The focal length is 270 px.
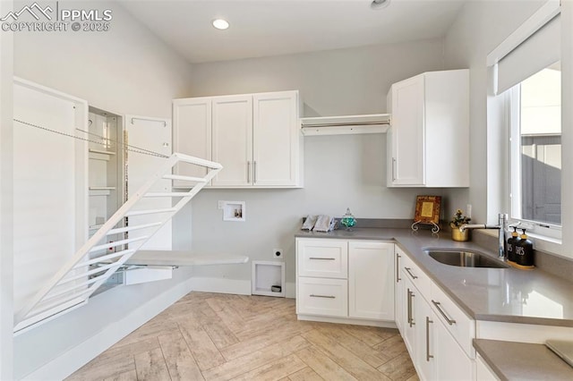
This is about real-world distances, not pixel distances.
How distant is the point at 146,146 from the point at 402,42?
2.94 m

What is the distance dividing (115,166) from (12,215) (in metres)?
1.38

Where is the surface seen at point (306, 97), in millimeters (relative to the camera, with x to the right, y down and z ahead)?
(244, -1121, 3254)

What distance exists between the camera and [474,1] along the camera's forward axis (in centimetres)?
219

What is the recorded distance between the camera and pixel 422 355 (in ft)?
5.53

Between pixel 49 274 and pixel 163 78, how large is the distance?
2.22 m

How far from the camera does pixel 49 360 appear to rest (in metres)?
1.80

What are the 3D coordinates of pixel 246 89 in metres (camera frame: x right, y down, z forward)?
(-0.51, -1.28, 3.41)

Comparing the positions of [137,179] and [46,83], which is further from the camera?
[137,179]

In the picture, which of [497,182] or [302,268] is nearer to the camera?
[497,182]

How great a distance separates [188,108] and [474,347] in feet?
10.7

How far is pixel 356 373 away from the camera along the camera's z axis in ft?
6.44

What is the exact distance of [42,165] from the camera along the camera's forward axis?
1.68 m

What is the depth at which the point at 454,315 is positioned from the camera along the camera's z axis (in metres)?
1.20

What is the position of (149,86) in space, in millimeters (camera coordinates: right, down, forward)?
(-1421, -1086, 2799)

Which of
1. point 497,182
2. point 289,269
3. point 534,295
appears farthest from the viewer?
point 289,269

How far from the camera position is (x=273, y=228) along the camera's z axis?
336 cm

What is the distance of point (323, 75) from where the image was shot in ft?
10.5

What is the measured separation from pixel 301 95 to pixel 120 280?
8.79 feet

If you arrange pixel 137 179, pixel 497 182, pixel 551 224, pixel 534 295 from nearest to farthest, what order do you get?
pixel 534 295 < pixel 551 224 < pixel 497 182 < pixel 137 179

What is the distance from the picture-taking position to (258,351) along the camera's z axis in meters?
2.25

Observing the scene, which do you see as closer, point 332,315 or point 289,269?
point 332,315

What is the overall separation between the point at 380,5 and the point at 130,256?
9.40 feet
